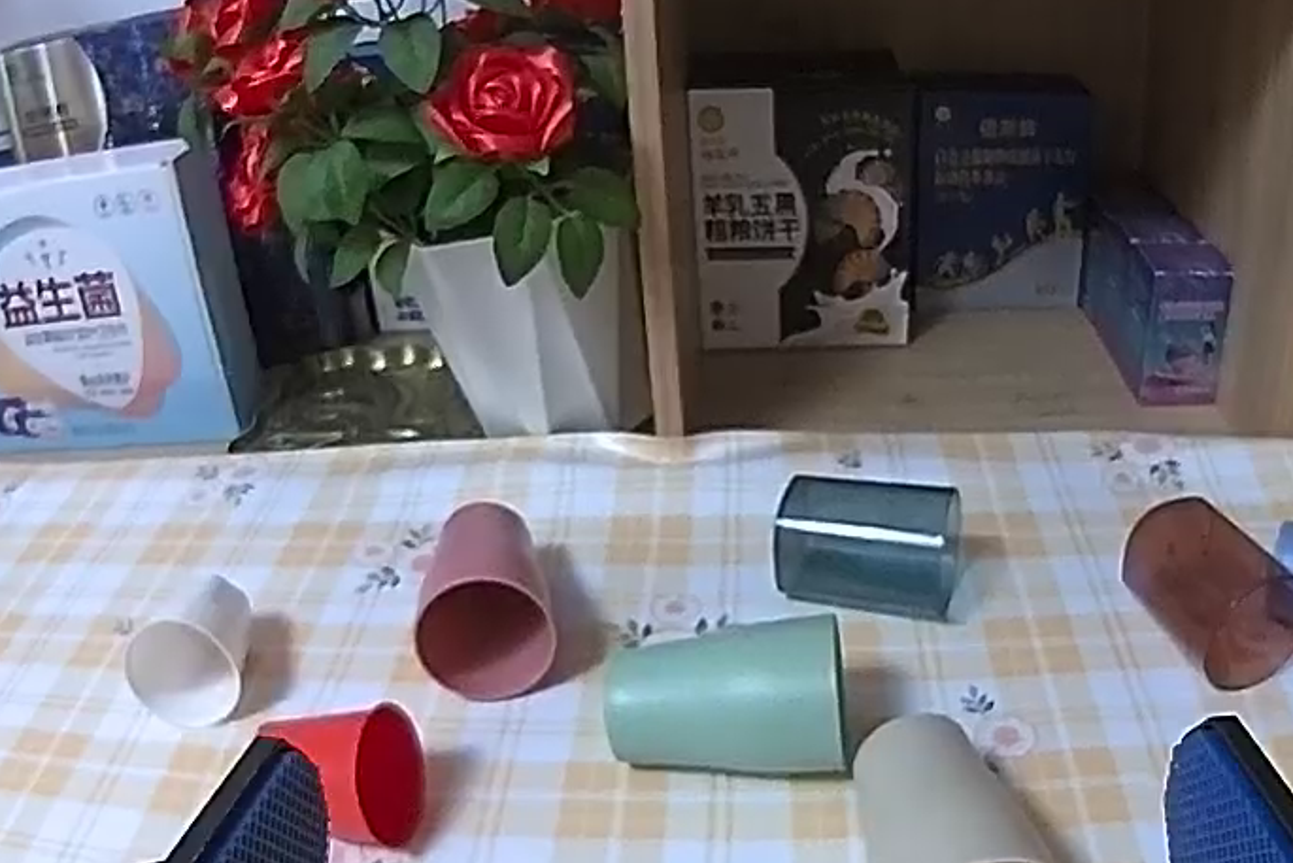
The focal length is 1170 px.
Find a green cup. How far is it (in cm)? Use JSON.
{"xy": [731, 693], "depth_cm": 49.3}
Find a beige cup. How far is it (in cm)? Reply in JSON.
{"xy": [961, 852], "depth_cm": 39.3}
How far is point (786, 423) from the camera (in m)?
0.853
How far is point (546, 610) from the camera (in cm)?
55.3
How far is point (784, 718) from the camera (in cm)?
48.6
